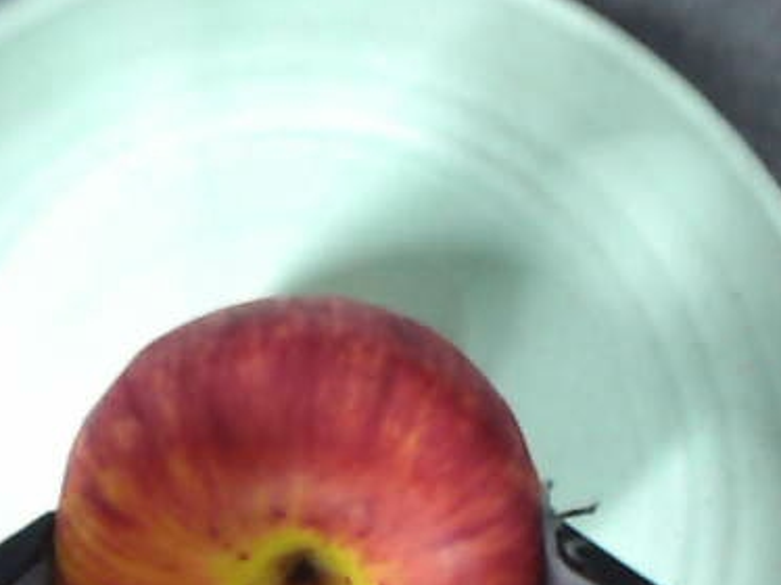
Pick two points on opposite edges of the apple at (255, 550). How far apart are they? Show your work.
Real size ≈ 5.9 cm
Endpoints: (57, 550), (539, 550)
Apparent size = 539 − 57 = 482 px
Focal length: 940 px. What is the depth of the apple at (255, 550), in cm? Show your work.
Distance = focal length × real size ÷ apparent size = 940 × 5.9 ÷ 482 = 11.5 cm
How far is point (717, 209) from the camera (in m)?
0.157
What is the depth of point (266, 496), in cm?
10.9
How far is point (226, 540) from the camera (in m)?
0.109
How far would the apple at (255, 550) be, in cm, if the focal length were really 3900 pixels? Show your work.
Distance = focal length × real size ÷ apparent size = 3900 × 5.9 ÷ 482 = 47.7 cm
